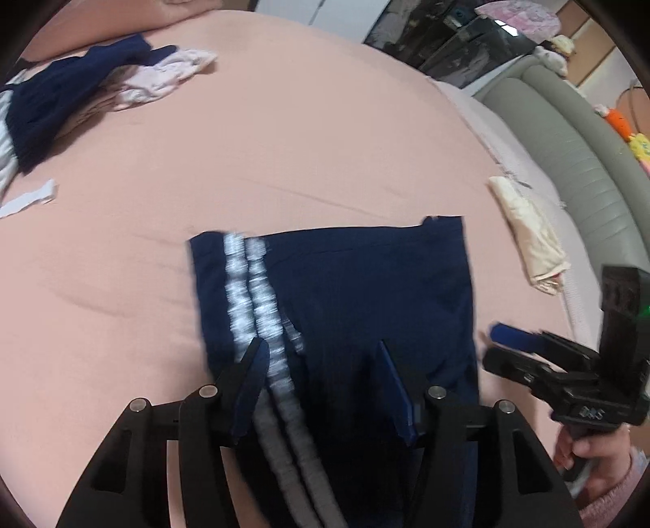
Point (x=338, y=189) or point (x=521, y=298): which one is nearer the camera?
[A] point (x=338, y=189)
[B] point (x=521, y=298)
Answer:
[A]
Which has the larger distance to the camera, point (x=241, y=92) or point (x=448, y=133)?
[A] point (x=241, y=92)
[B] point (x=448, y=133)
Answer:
[B]
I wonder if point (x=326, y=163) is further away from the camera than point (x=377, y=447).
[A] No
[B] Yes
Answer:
[B]
